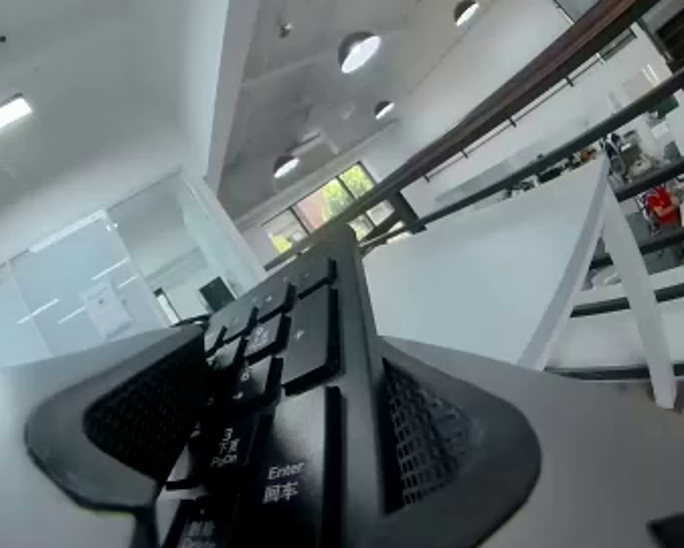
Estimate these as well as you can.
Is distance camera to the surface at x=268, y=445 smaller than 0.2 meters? Yes
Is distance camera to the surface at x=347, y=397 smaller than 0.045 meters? No
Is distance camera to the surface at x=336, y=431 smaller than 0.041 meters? No
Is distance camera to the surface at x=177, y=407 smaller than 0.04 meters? No
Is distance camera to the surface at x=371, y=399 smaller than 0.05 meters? No
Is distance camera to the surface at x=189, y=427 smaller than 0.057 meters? No
